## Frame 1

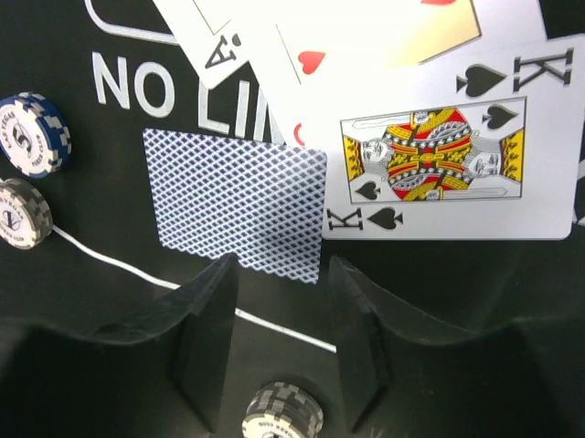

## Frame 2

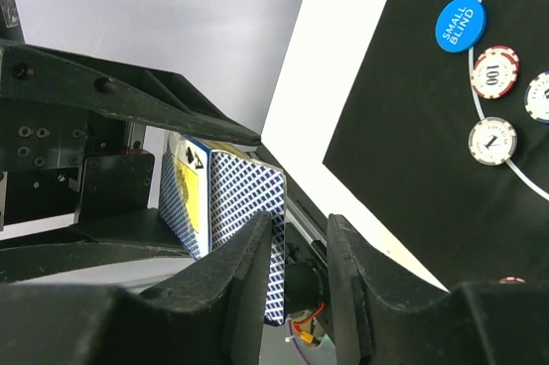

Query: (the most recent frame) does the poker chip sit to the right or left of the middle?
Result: Right
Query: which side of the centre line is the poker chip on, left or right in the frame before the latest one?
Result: Left
